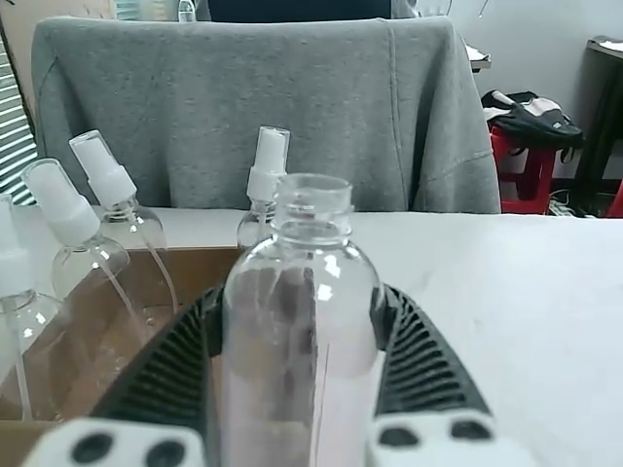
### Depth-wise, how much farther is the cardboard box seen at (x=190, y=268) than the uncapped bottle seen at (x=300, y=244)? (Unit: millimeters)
210 millimetres

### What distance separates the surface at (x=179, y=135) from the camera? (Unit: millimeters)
510 millimetres

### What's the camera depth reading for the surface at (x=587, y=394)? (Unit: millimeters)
280 millimetres

